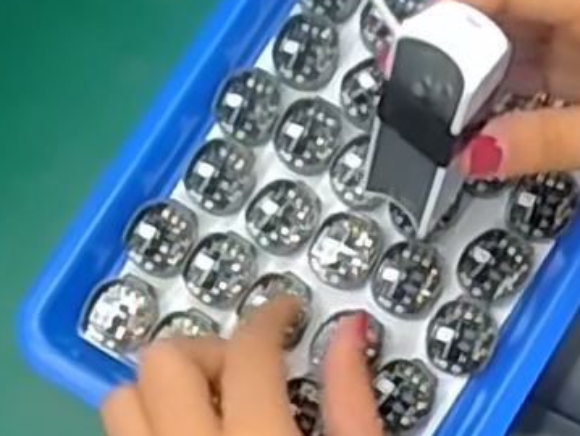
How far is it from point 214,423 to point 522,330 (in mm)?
139

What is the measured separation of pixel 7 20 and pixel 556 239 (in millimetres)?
237

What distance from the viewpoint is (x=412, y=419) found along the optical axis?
0.373 meters

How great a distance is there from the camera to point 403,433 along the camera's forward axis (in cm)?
37.2

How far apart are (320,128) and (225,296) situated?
7.5 centimetres

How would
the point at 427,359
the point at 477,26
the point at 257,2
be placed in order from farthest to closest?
the point at 257,2, the point at 427,359, the point at 477,26

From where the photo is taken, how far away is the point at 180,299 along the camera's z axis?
0.390m

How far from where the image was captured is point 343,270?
0.389m

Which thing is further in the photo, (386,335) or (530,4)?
(386,335)

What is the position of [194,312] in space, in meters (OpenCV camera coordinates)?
(-0.036, 0.036, 0.388)

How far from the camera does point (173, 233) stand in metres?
0.393

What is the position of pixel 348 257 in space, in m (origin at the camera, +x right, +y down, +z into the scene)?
(0.022, 0.015, 0.389)

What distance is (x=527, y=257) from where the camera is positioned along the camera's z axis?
0.385m

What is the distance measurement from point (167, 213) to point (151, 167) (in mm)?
25

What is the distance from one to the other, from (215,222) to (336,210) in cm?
4.7

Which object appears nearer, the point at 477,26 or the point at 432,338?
the point at 477,26

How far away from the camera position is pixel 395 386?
0.376 m

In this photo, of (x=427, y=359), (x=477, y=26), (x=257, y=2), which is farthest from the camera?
(x=257, y=2)

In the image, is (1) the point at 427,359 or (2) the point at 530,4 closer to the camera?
(2) the point at 530,4

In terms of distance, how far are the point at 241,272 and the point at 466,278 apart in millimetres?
85

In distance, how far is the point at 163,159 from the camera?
409 millimetres

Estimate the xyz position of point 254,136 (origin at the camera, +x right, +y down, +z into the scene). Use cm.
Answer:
(-1.4, -3.2, 40.2)

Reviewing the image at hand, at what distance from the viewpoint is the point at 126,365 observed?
393mm
